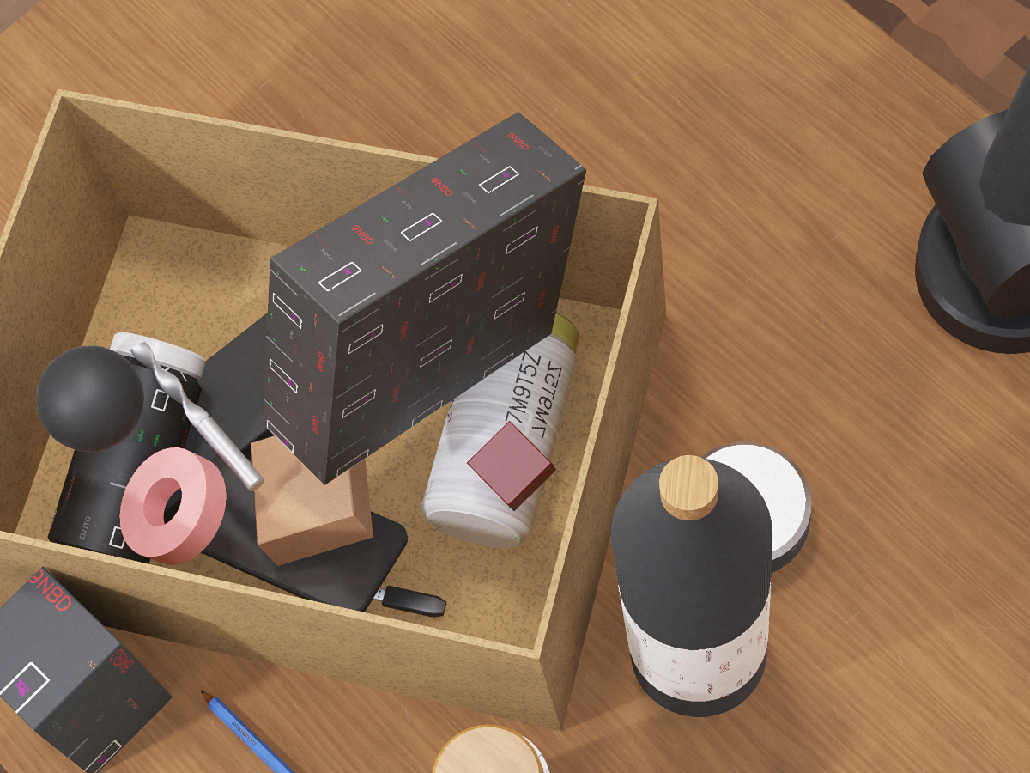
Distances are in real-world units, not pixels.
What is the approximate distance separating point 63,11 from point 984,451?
0.758 m

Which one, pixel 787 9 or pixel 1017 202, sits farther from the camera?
pixel 787 9

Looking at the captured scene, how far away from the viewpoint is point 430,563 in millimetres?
1410

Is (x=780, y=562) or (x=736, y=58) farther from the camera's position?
(x=736, y=58)

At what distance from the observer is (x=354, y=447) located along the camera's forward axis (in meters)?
1.289

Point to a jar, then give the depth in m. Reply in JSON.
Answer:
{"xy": [478, 418], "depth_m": 1.368}

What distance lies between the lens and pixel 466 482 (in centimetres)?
135.0

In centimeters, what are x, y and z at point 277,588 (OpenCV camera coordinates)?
(-15.8, 13.4, 141.3)

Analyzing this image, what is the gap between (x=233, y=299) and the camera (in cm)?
150.0

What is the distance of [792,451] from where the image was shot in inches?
55.87

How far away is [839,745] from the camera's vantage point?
134.0 centimetres

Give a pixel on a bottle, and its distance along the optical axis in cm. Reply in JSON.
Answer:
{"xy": [694, 583], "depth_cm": 112.9}

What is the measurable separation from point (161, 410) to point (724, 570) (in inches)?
16.75

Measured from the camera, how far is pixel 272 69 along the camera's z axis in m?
1.575

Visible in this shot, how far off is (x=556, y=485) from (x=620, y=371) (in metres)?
0.150

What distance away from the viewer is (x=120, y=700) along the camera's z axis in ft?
4.366

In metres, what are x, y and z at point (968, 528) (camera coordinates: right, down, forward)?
(0.296, 0.093, 1.387)

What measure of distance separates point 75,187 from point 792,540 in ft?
1.745

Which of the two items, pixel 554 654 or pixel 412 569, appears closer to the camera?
pixel 554 654
